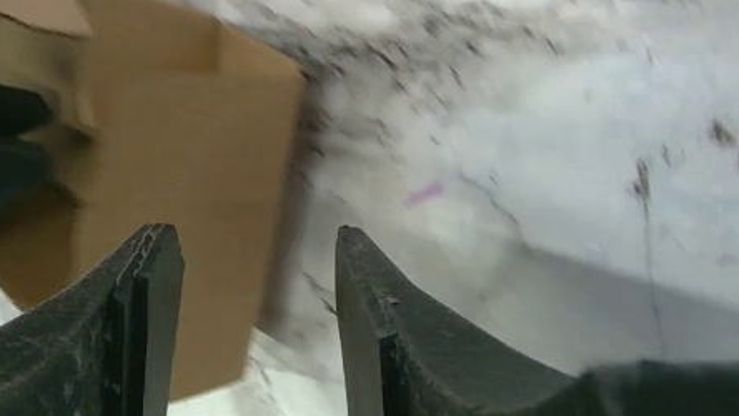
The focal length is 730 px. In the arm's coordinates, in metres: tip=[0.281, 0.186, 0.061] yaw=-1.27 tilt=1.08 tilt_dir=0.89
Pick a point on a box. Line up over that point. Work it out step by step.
Box: pixel (170, 94)
Where the gripper would land: (390, 217)
Error right in the image ≈ -0.029 m
Error up in the image ≈ 0.031 m
Image right, in the arm's axes = (cos(yaw), sin(yaw)) = (cos(-1.27), sin(-1.27)) = (0.296, -0.955)
Image up, in the arm's axes = (-sin(yaw), cos(yaw)) = (0.955, 0.296)
Move = error right · image right + error up · image up = -0.029 · (0.296, -0.955) + 0.031 · (0.955, 0.296) = (0.021, 0.037) m
Goal = tip + move = (0.281, 0.186) + (0.021, 0.037) = (0.302, 0.223) m
Length of the move = √(0.021² + 0.037²) = 0.043 m
Lined up before moving (within 0.02 m)? 0.043 ≥ 0.02, so no
